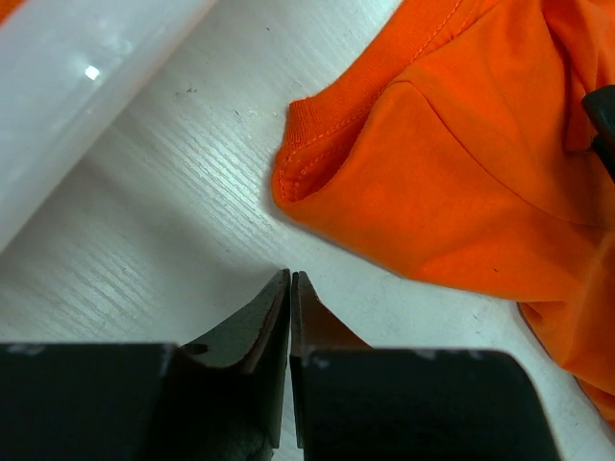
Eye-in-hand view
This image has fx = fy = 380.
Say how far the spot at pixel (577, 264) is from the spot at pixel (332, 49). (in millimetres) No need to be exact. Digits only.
171
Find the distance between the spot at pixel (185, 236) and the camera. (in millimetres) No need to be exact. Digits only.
146
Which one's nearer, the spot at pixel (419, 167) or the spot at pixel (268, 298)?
spot at pixel (268, 298)
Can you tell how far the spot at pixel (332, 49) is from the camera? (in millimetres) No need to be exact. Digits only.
160
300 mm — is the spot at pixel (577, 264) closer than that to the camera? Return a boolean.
true
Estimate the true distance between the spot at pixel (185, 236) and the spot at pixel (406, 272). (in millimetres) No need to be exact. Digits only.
98
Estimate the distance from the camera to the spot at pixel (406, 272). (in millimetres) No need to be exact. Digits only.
173
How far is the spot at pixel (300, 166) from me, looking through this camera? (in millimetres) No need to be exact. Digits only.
154
